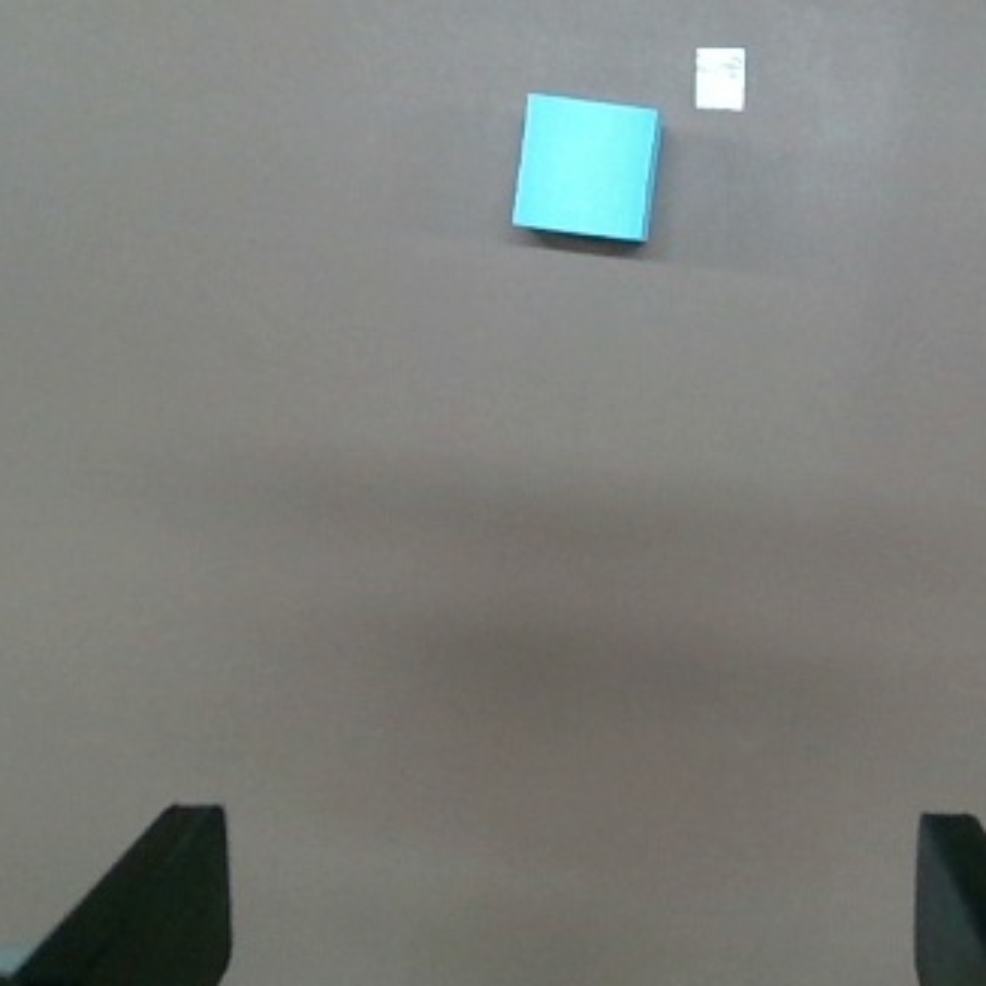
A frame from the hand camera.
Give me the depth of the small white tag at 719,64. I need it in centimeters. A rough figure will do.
58
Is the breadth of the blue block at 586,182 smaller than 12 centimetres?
yes
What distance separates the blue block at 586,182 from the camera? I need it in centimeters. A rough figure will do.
57
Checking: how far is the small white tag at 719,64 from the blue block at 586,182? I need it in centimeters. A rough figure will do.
9
